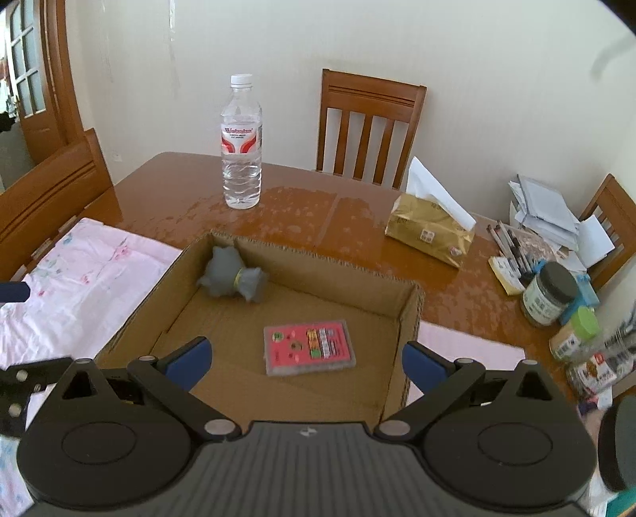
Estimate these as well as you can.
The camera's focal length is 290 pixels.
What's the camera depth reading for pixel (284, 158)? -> Approximately 127.3 centimetres.
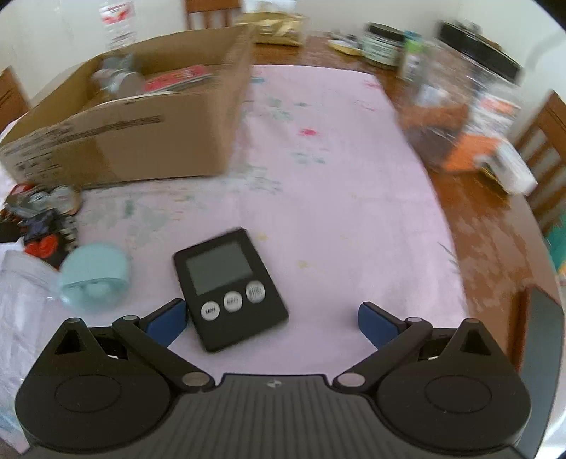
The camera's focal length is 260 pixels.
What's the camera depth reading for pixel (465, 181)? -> Approximately 21.7 centimetres.
